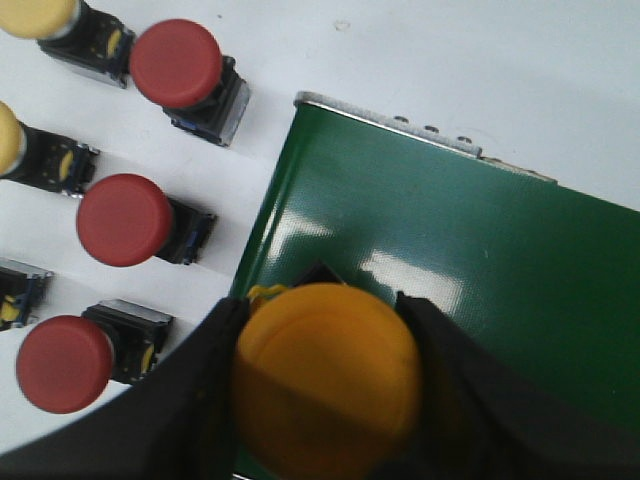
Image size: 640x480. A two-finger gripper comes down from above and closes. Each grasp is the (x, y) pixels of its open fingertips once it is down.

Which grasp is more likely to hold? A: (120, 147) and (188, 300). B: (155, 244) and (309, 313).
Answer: A

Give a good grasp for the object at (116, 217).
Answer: [[135, 290], [162, 160]]

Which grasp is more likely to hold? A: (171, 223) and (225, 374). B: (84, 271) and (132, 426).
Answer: B

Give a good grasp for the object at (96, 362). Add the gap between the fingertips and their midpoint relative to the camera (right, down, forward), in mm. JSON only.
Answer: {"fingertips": [[76, 288], [119, 416]], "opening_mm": 61, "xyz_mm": [-101, 61, 225]}

